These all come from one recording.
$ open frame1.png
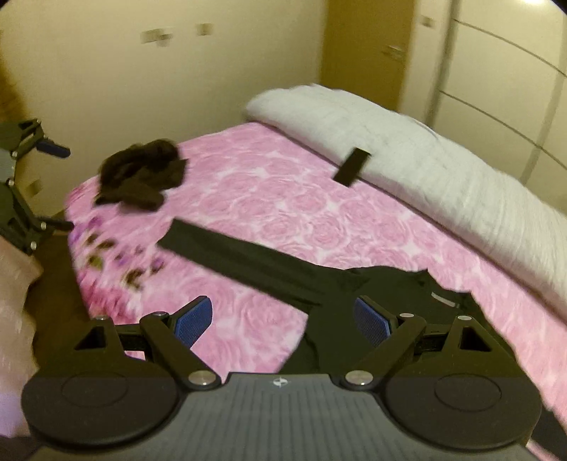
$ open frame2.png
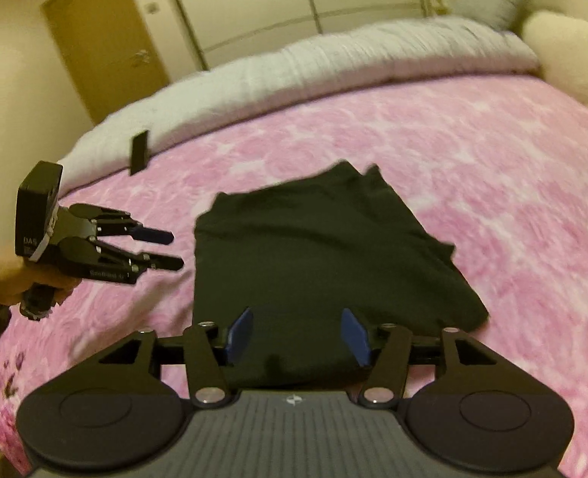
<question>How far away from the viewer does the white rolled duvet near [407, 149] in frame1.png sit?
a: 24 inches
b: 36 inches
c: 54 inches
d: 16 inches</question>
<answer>b</answer>
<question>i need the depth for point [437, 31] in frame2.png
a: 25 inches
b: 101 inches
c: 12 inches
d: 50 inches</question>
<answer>a</answer>
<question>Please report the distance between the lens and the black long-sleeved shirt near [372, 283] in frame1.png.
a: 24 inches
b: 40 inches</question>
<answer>a</answer>
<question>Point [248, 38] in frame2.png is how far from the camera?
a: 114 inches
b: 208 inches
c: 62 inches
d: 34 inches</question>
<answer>c</answer>
